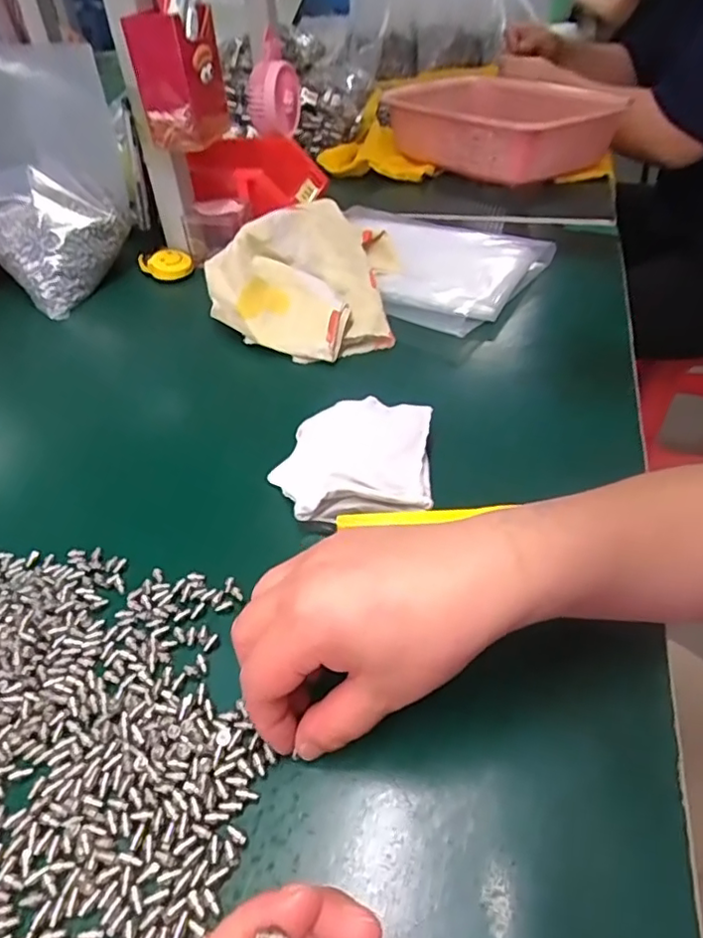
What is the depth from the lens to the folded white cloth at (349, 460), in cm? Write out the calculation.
Edge pixels: (267, 477), (430, 477)
Physical size across the line of sight ≈ 10.6 cm
Size in the image = 430 - 267 = 163 px
Focal length ≈ 610 px
Distance from the camera = focal length × physical size / size in the image = 610 × 10.6 / 163 = 39.7 cm
